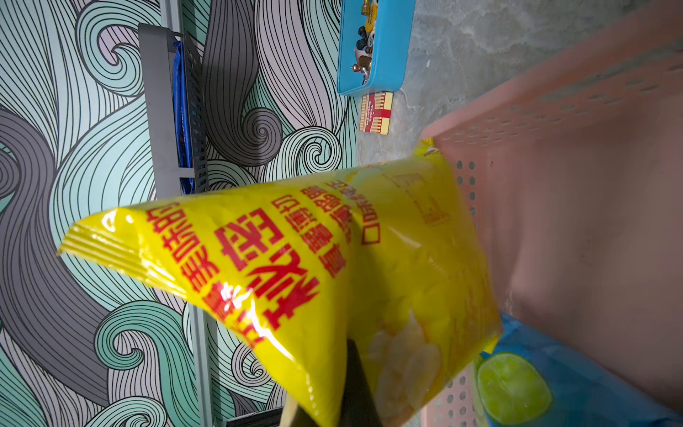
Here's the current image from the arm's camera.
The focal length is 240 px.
Could you tell me how far apart pixel (461, 126) and pixel (318, 197) really are?
1: 289 mm 2: 165 mm 3: 506 mm 4: 885 mm
Answer: 2: 165 mm
From pixel (149, 173), how far is pixel (354, 235)?
1: 1036 mm 2: 618 mm
Answer: 2: 618 mm
How far from the camera would you say pixel (461, 126) is?
1: 407 mm 2: 193 mm
Answer: 2: 193 mm
Judging from the image, how far is pixel (599, 364) from pixel (130, 64)?
1: 1812 mm 2: 2767 mm 3: 777 mm 4: 1187 mm
Answer: 3: 777 mm
For this image, is pixel (84, 211) less than 200 mm away from the camera?
1: Yes 2: No
Answer: 2: No
Let me know the depth of pixel (149, 173).
1: 526 mm 2: 864 mm
Answer: 1: 526 mm
What's the camera's distance to pixel (354, 235)?
1: 169 mm 2: 83 mm
Answer: 2: 83 mm
Along the viewing direction, how far away is pixel (130, 64)?
1: 261 mm 2: 878 mm 3: 142 mm 4: 479 mm
Answer: 4: 479 mm
